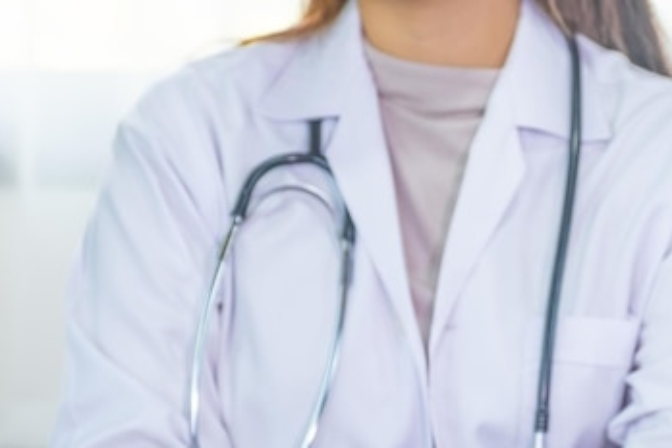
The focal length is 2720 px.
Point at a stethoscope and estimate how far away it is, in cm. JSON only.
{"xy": [346, 244], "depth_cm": 166.6}
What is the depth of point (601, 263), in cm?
169.3
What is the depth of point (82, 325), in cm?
165.6
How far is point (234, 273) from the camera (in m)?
1.686
